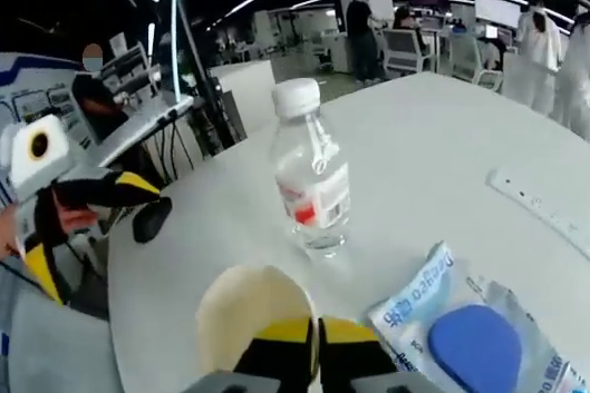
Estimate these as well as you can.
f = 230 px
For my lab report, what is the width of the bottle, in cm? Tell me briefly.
I'd estimate 5.6 cm.
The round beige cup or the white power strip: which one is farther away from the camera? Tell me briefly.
The white power strip lies farther out.
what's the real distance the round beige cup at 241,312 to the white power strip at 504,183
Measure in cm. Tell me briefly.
It comes to 39.3 cm.
